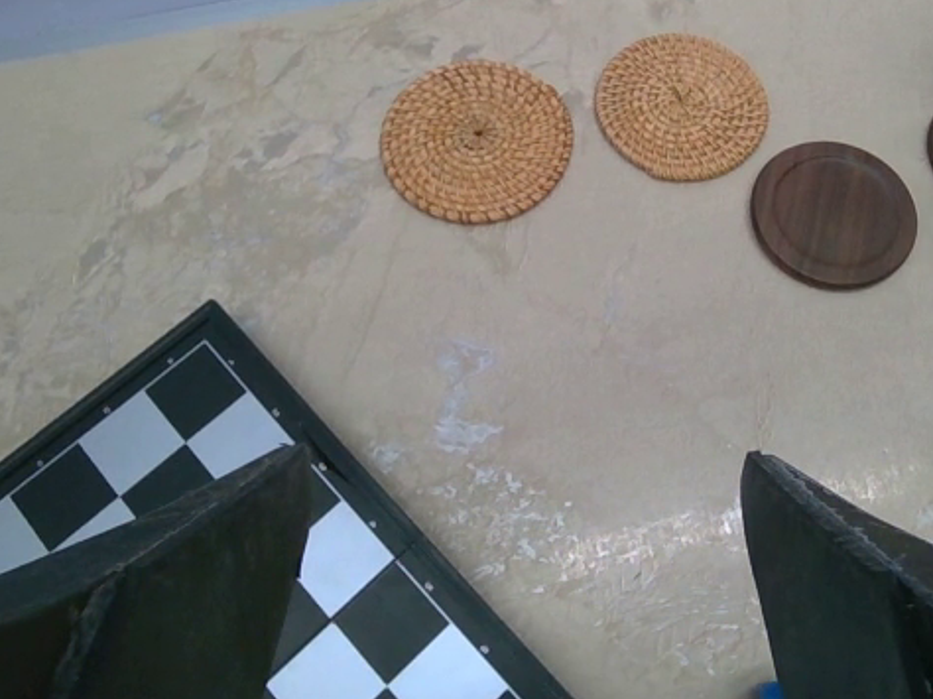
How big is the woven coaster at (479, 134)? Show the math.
Real span ≈ 10.7 cm
Opposite edges: (380, 142), (571, 142)
Apparent span = 571 - 380 = 191 px
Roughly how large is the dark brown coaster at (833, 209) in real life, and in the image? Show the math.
Real span ≈ 8.9 cm
Opposite edges: (752, 215), (916, 215)
Apparent span = 916 - 752 = 164 px
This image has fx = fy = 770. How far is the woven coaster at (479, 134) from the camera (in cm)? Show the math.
Depth = focal length · real span / apparent span = 770 · 10.7 / 191 = 43.1 cm
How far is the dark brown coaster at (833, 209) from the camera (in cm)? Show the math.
Depth = focal length · real span / apparent span = 770 · 8.9 / 164 = 41.8 cm
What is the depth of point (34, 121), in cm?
43.7
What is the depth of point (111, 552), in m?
0.09
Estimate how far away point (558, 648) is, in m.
0.34
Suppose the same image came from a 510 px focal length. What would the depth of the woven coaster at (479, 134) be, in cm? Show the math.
Depth = focal length · real span / apparent span = 510 · 10.7 / 191 = 28.6 cm
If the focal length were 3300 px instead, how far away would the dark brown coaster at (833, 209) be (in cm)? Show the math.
Depth = focal length · real span / apparent span = 3300 · 8.9 / 164 = 179.1 cm
